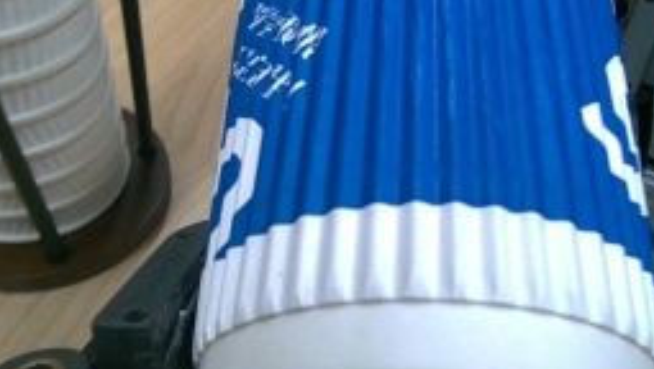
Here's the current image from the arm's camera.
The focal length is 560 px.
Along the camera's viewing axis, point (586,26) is 72mm out.
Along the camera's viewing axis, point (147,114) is 247mm out.
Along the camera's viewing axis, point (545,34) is 68mm out.
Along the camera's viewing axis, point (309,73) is 68mm out.
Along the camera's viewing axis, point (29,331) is 211mm out.
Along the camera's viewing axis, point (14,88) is 177mm out.
